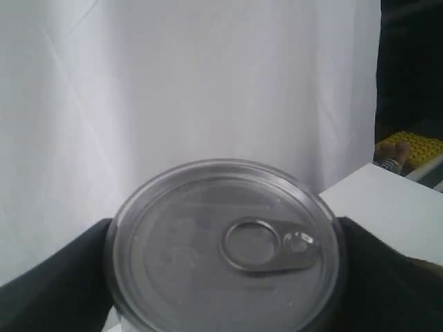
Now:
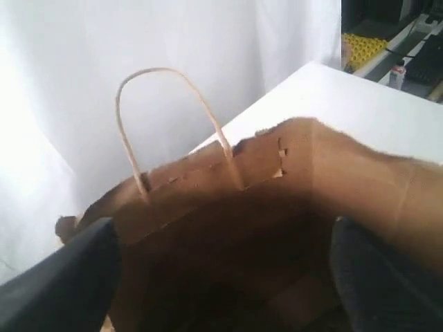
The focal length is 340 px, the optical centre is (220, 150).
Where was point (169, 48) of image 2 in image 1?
[242, 144]
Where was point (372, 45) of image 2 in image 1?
[432, 145]
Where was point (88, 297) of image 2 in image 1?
on the gripper
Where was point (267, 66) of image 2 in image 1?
[327, 163]
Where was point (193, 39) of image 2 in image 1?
[262, 137]
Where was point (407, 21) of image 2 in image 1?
out of view
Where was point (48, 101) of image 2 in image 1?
[139, 183]
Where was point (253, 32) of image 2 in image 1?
[316, 133]
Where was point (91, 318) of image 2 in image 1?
on the gripper
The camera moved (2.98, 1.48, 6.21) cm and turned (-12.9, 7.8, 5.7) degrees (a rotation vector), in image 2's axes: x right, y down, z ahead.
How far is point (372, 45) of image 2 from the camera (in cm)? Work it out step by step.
Match in image 1: (432, 145)
Lens distortion: small
With the camera's turn undone = (432, 145) rotated by (12.9, -7.8, -5.7) degrees = (373, 52)
Parallax in y = 52 − 45 = 7 px, too small to triangulate
Depth ≈ 186.3 cm
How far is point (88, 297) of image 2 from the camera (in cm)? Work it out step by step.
Match in image 1: it moves with the camera, so can't triangulate
Depth ≈ 9.4 cm
